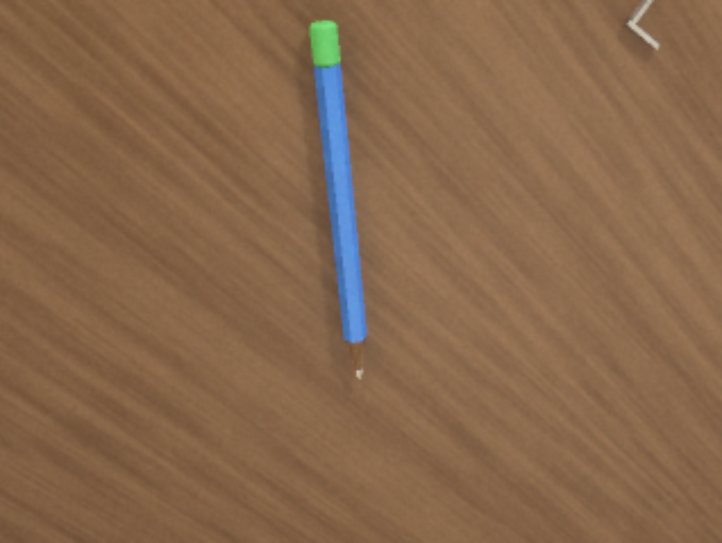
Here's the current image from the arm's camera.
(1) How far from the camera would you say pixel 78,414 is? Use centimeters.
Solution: 32.7 centimeters
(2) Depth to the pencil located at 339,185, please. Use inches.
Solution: 11.8 inches
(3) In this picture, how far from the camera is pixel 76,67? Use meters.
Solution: 0.276 meters
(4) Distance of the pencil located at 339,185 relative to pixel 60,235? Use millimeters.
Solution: 94 millimeters
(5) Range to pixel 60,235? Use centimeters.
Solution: 29.8 centimeters
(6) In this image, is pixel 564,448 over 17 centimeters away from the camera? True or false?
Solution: True
